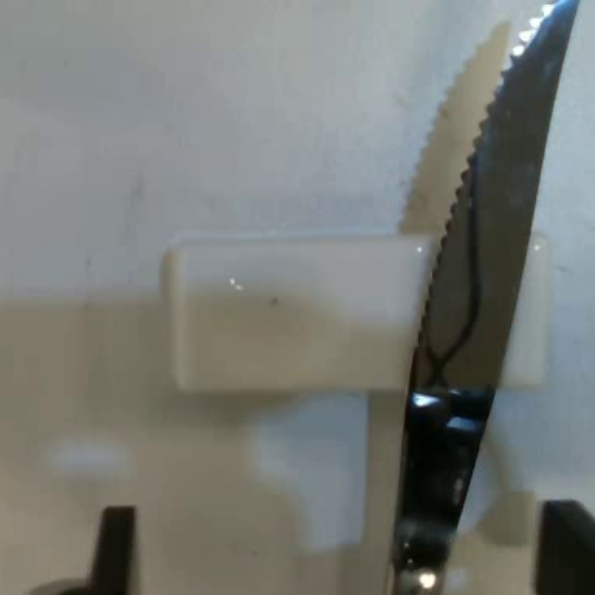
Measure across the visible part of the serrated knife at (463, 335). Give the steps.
Real span: about 1.7 cm
Edges: (419, 325), (507, 345)
Span in pixels = sqrt((507 - 419)^2 + (345 - 325)^2) = 90 px
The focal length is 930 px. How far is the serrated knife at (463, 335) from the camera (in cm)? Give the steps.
Depth = focal length * real span / span in pixels = 930 * 1.7 / 90 = 17.6 cm
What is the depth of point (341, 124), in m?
0.20
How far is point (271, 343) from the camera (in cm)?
20.2
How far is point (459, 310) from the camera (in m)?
0.19
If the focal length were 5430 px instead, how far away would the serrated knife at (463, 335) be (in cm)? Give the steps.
Depth = focal length * real span / span in pixels = 5430 * 1.7 / 90 = 102.6 cm
